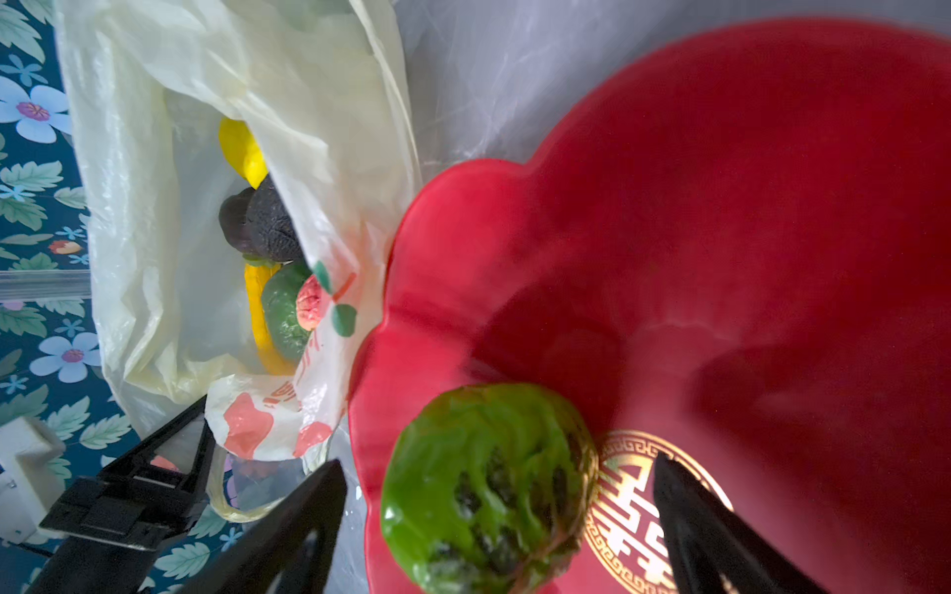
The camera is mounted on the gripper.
Pick the one closer to the gripper's fingertips: the gold emblem at (625, 508) or the plastic bag at (154, 231)?
gold emblem
Tell me the name of whichever is farther from the gripper's fingertips, the orange-red lettering at (281, 395) or the red dish at (746, 231).
orange-red lettering
